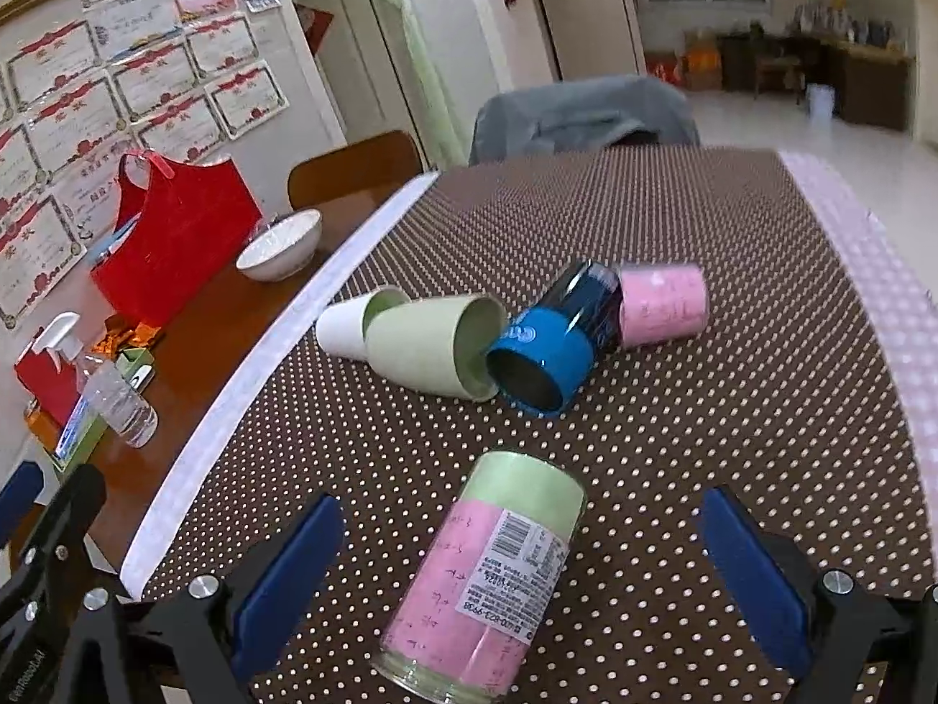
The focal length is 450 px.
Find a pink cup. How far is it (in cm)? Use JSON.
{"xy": [663, 305], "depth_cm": 30.0}
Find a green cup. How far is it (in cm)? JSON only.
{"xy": [440, 348], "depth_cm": 29.4}
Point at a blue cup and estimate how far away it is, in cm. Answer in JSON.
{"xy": [548, 355], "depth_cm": 27.8}
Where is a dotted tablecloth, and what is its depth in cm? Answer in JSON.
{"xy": [734, 391], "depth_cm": 28.8}
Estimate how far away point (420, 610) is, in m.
0.17
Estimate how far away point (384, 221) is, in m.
0.66
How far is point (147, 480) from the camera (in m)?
0.38
